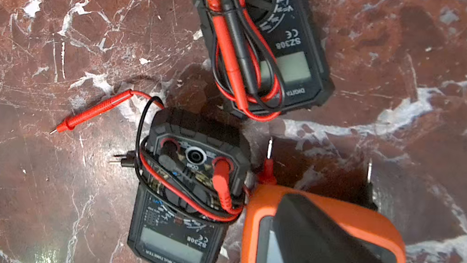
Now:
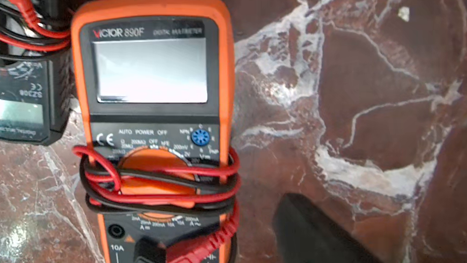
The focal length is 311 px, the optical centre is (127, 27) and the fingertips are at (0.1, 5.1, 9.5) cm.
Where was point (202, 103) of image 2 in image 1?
out of view
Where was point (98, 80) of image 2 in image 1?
[266, 259]
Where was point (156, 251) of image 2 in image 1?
out of view
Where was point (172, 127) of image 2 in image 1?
out of view
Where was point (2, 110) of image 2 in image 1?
[167, 245]
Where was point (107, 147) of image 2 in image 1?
out of view
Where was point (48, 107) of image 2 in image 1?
[207, 256]
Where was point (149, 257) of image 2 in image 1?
out of view
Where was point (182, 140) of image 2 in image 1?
out of view
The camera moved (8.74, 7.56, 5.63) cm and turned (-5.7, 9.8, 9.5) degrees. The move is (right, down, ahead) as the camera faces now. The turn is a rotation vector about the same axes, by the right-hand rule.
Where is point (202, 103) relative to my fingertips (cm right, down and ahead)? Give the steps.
Same point in image 1: out of view, so can't triangulate
Estimated depth ≈ 15.5 cm
Right of the camera ≈ 3.7 cm
Down from the camera ≈ 3.5 cm
Offset = (right, down, depth) - fingertips = (3.7, 3.5, 15.5) - (0.1, 5.1, 9.5) = (3.6, -1.6, 6.0) cm
Is that point where the fingertips would close? no
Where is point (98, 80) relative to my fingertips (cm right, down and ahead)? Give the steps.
Same point in image 1: (266, 259)
Lens distortion: small
Corrected for the turn = (266, 259) rotated by (5.7, -9.8, -9.5) degrees = (229, 183)
Parallax in x = 229 - 98 = 131 px
Pixels from centre = 229 - 127 = 102 px
Depth = (focal length × move right - pixels from centre × move ahead) / parallax = (311 × 8.74 - 102 × 5.63) / 131 = (2718.14 - 574.26) / 131 = 2143.88 / 131 = 16.4 cm
Right of the camera ≈ -1.5 cm
Down from the camera ≈ 2.6 cm
Offset = (right, down, depth) - fingertips = (-1.5, 2.6, 16.4) - (0.1, 5.1, 9.5) = (-1.6, -2.5, 6.9) cm
Is that point where the fingertips would close? no
